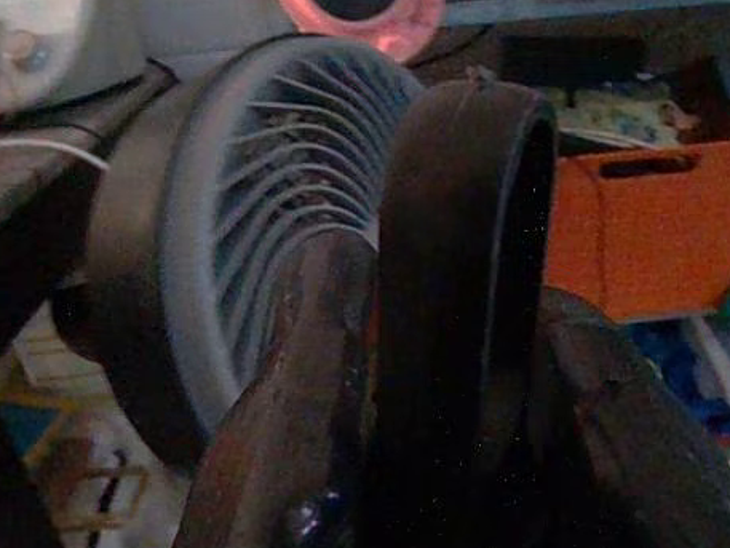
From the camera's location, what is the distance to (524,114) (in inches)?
2.41

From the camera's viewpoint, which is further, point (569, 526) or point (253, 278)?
point (253, 278)

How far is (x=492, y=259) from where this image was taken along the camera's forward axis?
58 mm

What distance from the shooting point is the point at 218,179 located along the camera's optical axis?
0.25 meters

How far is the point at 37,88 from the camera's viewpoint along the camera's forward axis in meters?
0.61

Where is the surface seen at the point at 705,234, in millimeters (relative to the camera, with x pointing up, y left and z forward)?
(40, -342, 623)

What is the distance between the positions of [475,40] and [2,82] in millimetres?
544

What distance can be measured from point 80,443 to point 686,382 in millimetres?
762

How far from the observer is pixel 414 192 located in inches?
2.36

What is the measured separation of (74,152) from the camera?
1.771 ft

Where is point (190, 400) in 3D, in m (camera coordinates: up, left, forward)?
(-0.045, 0.062, 0.231)

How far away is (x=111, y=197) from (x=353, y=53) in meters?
0.14

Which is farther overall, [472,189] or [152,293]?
[152,293]

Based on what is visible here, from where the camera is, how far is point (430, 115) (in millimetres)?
64

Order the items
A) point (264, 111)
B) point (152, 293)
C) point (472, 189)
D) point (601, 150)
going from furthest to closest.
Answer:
point (601, 150)
point (264, 111)
point (152, 293)
point (472, 189)

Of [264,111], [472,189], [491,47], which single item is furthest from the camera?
[491,47]

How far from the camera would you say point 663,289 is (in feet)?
2.13

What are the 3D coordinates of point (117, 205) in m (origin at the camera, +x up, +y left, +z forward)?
(0.028, 0.098, 0.259)

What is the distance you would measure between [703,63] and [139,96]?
665 millimetres

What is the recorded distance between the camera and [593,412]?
0.196 feet

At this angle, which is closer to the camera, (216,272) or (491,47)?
(216,272)

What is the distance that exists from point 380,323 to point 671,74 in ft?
2.74

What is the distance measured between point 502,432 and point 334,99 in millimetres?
267
